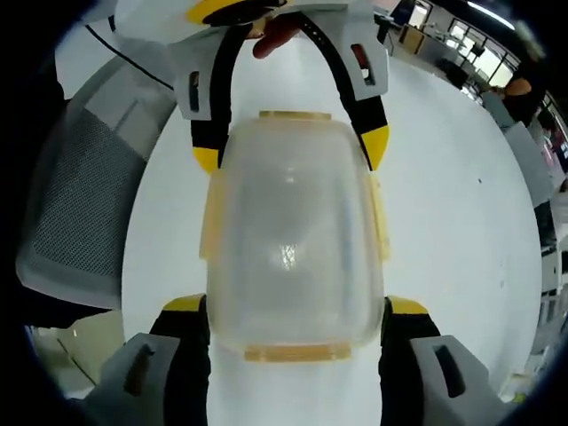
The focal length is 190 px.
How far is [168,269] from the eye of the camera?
0.165 meters

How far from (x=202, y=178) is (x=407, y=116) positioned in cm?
35.2

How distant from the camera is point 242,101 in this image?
250mm

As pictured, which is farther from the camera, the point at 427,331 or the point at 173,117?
the point at 173,117

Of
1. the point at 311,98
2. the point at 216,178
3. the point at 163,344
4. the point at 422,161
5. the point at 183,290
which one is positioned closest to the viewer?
the point at 163,344

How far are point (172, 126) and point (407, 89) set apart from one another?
49.8cm

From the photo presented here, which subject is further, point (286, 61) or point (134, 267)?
point (286, 61)

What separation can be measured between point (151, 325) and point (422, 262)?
1.049ft

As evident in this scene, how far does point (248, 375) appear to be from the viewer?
13.2 cm

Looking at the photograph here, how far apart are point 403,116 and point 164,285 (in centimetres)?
43.3

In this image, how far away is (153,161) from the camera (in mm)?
211

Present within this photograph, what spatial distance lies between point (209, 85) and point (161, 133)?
0.228m

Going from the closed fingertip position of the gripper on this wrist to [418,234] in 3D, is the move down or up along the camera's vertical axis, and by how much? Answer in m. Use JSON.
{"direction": "up", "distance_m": 0.033}

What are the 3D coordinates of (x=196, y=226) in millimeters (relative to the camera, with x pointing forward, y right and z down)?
(182, -100, 11)

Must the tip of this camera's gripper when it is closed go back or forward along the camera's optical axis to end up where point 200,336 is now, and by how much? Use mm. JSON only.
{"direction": "back", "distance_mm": 61}

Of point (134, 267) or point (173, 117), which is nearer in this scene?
point (134, 267)

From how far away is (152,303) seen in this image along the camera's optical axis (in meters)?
0.150

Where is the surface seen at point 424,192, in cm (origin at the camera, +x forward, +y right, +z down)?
(20.7, 18.0, -3.3)

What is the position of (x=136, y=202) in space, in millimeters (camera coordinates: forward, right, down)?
(189, -208, -18)

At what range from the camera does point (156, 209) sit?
7.35 inches

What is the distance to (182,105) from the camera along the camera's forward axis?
0.291ft

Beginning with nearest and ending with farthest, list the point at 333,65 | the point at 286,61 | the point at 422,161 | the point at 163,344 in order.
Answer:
1. the point at 163,344
2. the point at 333,65
3. the point at 422,161
4. the point at 286,61

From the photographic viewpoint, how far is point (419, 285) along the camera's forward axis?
0.167 meters

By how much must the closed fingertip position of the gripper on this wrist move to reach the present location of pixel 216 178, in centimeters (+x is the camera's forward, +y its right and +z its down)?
(0.9, -6.9, -8.5)

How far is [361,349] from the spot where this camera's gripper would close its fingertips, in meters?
0.099

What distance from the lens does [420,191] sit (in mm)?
207

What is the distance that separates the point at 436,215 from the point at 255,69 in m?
0.409
